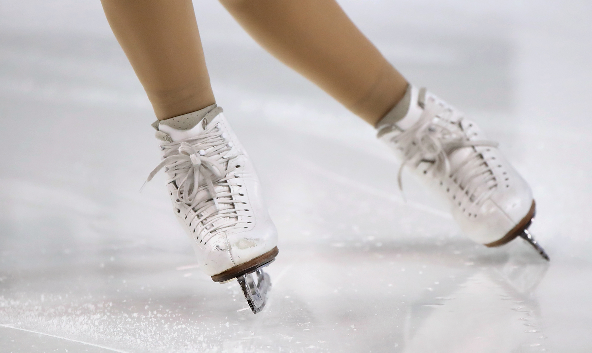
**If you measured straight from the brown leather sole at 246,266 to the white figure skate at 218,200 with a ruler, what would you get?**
10.0 centimetres

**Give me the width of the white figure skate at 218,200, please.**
10.7 centimetres

